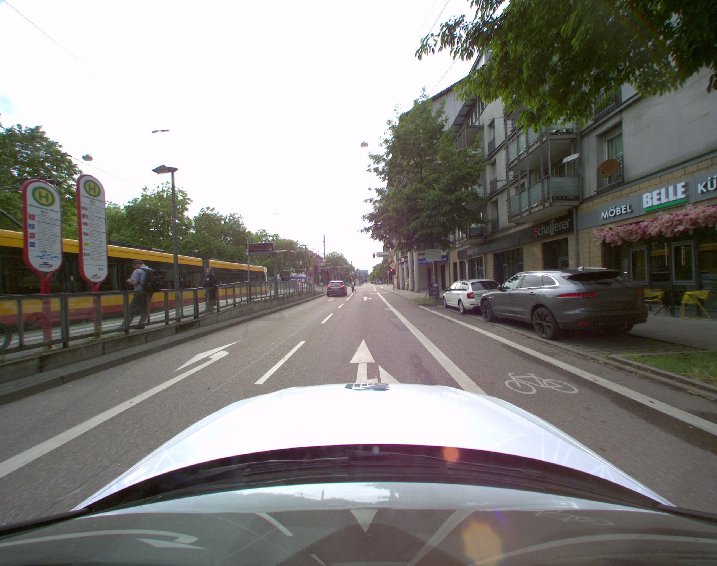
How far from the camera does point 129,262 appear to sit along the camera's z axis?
6359 mm

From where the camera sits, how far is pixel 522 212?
1310 centimetres

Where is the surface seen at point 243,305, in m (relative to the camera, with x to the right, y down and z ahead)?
(-5.06, 1.00, 11.29)

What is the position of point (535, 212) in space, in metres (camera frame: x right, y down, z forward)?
(7.99, -3.16, 12.49)

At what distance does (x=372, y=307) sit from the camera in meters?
15.9

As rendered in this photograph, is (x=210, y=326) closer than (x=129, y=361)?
No

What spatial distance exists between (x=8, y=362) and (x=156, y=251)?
1317 cm

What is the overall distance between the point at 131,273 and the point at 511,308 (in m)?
9.96

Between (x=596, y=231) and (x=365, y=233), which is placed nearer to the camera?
(x=596, y=231)

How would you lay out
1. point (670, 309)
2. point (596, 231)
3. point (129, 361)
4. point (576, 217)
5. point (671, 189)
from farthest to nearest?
1. point (576, 217)
2. point (596, 231)
3. point (670, 309)
4. point (671, 189)
5. point (129, 361)

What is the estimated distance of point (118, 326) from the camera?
6178 mm

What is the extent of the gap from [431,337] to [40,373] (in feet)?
24.2

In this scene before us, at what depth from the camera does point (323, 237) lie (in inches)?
1477

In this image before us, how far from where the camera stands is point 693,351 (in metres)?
4.64

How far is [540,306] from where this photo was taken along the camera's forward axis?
22.3 ft

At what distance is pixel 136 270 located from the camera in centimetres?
662

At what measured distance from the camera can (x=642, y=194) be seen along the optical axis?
338 inches

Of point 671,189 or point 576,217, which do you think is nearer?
point 671,189

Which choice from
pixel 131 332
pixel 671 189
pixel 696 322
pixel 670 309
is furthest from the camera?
pixel 670 309

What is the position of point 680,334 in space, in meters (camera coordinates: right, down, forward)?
(6.76, 1.12, 5.73)

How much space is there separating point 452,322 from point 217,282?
328 inches

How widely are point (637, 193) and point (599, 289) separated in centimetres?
595

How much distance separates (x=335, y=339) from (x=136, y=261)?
206 inches
